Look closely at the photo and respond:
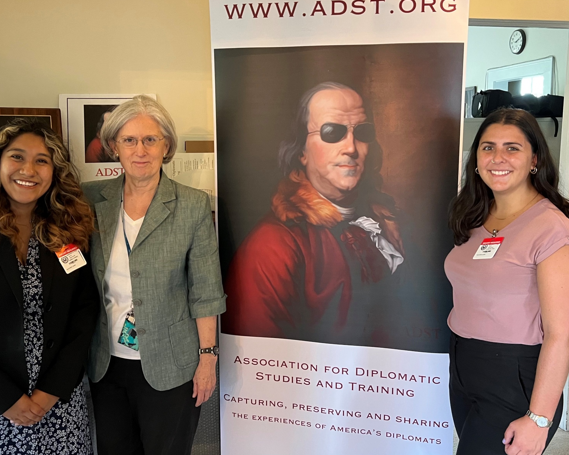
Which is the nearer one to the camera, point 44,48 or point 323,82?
point 323,82

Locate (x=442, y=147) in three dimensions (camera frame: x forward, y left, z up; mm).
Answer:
(1680, -555, 283)

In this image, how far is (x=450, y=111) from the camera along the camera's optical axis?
165 centimetres

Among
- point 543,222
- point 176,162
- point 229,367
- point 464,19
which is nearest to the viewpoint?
point 543,222

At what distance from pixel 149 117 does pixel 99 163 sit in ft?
2.75

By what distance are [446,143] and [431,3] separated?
0.48 metres

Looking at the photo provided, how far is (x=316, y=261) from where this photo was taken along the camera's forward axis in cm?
178

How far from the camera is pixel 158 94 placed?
2226 millimetres

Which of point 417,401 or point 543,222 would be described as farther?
point 417,401

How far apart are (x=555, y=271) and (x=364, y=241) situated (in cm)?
64

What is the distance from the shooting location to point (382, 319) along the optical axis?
1.78 metres

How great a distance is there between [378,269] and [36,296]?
3.84 feet

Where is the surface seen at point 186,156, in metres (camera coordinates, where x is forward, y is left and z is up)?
(2.29, 0.49, 0.35)

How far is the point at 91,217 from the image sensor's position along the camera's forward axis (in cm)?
152

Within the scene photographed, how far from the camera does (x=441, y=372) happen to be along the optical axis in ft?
5.78

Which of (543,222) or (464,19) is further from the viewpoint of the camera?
(464,19)

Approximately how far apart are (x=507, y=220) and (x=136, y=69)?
174 centimetres

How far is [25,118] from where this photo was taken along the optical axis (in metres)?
1.70

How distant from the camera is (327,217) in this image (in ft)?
5.74

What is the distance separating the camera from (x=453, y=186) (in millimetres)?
1699

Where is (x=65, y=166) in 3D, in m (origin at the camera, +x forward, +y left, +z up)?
(1.47, 0.71, 0.20)

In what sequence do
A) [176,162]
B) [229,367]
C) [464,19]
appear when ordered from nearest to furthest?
[464,19] < [229,367] < [176,162]

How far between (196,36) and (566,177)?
2.14 m
